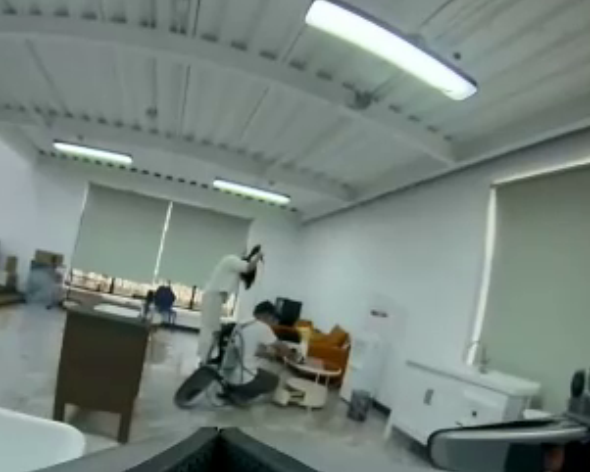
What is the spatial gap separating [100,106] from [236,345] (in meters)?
3.191

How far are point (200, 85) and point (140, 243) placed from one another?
286.0 centimetres

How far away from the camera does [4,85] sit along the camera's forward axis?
2344 millimetres

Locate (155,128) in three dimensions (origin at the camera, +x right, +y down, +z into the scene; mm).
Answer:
(-1733, -1471, 3556)

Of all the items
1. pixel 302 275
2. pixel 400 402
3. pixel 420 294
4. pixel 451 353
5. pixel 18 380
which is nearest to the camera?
pixel 18 380

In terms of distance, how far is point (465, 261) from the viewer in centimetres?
296.9

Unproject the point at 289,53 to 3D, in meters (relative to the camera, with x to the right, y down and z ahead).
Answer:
(0.010, -1.433, 2.255)

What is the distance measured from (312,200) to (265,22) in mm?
3454

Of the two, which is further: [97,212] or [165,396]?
[97,212]

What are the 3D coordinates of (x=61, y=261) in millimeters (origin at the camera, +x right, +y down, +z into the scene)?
(-3684, 302, 3805)

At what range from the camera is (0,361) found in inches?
61.19

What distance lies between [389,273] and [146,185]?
3.950 metres

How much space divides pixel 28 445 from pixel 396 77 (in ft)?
10.002

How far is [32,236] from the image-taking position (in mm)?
3665

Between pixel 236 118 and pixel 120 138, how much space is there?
1.641 metres

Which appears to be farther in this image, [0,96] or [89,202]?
[89,202]

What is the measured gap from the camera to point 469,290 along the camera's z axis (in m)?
2.830

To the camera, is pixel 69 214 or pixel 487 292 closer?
pixel 487 292

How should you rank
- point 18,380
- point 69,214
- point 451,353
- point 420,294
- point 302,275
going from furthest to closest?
1. point 302,275
2. point 69,214
3. point 420,294
4. point 451,353
5. point 18,380

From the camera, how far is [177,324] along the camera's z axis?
192.21 inches

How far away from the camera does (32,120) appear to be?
2962mm

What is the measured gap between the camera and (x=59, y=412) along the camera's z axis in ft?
3.661

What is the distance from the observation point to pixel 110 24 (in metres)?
1.807
